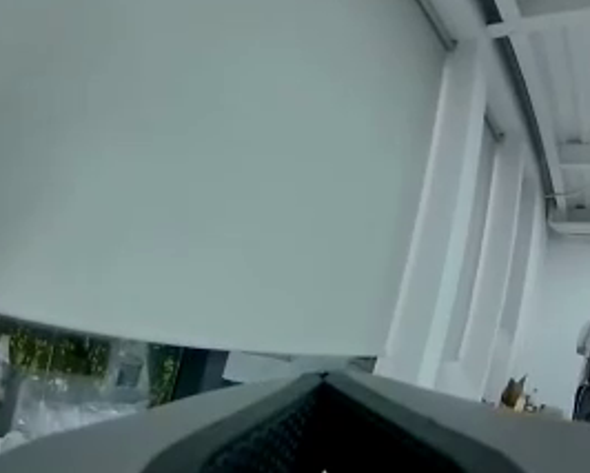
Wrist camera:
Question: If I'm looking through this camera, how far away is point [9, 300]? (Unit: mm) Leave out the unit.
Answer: 482

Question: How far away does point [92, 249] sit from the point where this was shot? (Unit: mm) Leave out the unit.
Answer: 573

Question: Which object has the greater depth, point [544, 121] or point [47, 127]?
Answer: point [544, 121]

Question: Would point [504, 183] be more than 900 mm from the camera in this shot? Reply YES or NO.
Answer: YES

